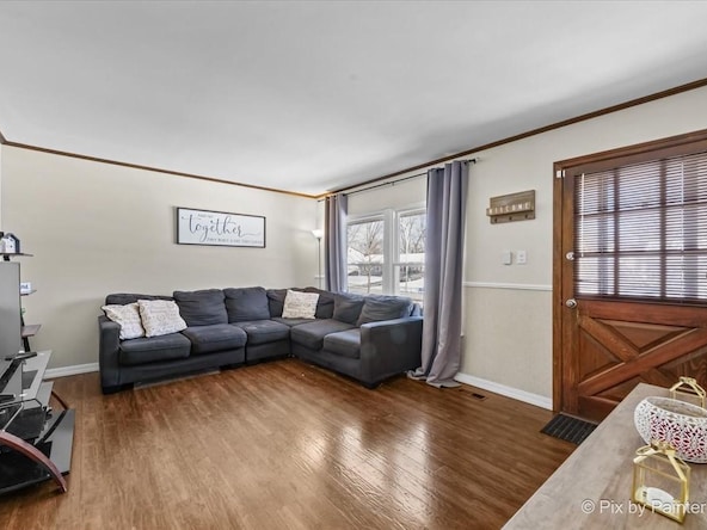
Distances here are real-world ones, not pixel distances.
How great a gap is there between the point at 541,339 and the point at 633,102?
1.89 metres

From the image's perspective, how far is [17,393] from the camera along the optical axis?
1.94 metres

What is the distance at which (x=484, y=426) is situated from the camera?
255 centimetres

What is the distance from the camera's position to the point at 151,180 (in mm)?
4019

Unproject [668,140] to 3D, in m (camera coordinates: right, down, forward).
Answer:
(2.11, -0.84, 2.35)

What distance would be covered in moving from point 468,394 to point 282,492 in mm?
1999

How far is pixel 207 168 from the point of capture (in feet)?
13.3

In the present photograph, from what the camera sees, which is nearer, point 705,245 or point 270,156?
point 705,245

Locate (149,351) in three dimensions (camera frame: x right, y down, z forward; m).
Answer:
(-1.96, 0.83, 3.16)

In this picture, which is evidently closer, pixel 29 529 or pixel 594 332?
pixel 29 529

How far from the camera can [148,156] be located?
358 centimetres

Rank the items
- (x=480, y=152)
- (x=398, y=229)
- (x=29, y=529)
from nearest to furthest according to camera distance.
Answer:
(x=29, y=529) < (x=480, y=152) < (x=398, y=229)

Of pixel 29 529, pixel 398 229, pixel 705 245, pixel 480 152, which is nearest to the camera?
pixel 29 529

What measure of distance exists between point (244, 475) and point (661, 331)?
9.38ft

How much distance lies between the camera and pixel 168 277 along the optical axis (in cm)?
418

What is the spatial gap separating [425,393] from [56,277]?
3946mm

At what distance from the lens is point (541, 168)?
9.69 feet

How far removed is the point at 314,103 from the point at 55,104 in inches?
75.2

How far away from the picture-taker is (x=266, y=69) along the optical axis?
2.02 m

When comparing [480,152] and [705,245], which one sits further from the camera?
[480,152]

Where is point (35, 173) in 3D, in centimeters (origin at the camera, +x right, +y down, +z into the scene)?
(-325, -93, 332)

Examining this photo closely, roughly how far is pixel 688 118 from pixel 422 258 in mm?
2410

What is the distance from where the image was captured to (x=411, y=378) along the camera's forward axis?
11.7 ft
